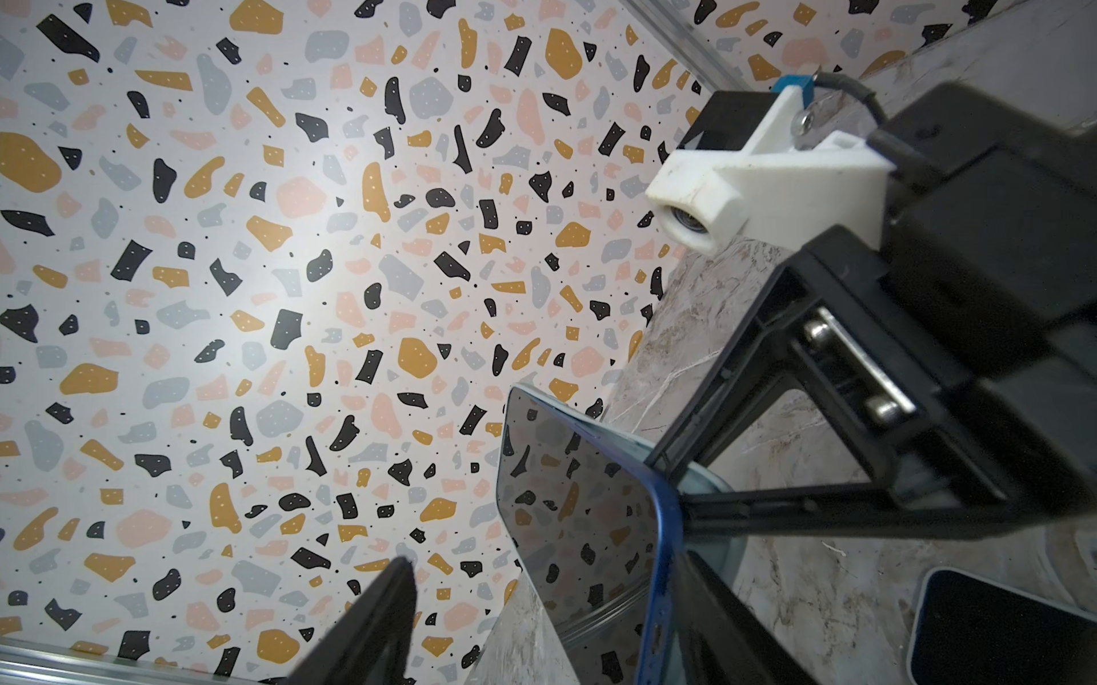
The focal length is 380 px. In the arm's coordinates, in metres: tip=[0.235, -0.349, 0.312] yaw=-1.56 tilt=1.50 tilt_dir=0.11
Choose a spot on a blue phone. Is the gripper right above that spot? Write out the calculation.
Blue phone: at (592, 515)
Where the gripper would land: (639, 614)
Offset right in the image ≈ -0.008 m
Offset up in the image ≈ 0.031 m
Image right, in the arm's axes = (cos(yaw), sin(yaw)) = (cos(-1.56), sin(-1.56)) = (0.011, -1.000)
Image up, in the arm's axes = (-sin(yaw), cos(yaw)) = (1.000, 0.011)
Move = offset right · image right + offset up · image up = -0.008 · (0.011, -1.000) + 0.031 · (1.000, 0.011) = (0.031, 0.008) m
Target = tip + move = (0.235, -0.349) + (0.031, 0.008) = (0.266, -0.341) m
Length of the move = √(0.031² + 0.008²) = 0.032 m
Lined up (within 0.02 m)? 0.032 ≥ 0.02, so no
